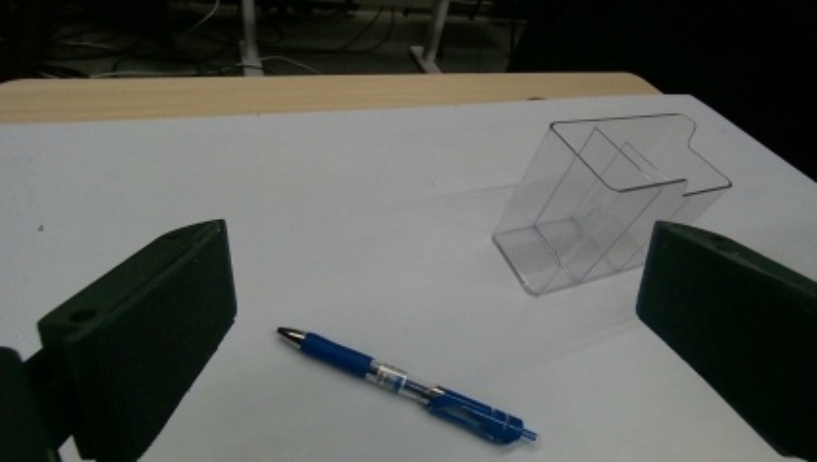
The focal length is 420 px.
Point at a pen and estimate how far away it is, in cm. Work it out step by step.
Pixel: (498, 428)
Endpoints: (283, 338), (530, 440)
Span in the image = sqrt((530 - 283)**2 + (440 - 338)**2) = 267 px
Actual span ~ 14.7 cm
Depth = focal length * actual span / span in the image = 420 * 14.7 / 267 = 23.1 cm
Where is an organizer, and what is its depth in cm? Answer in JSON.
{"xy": [623, 191], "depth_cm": 21.8}
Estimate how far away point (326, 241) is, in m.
0.29
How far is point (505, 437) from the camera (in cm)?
21.7
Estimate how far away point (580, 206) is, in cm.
23.9
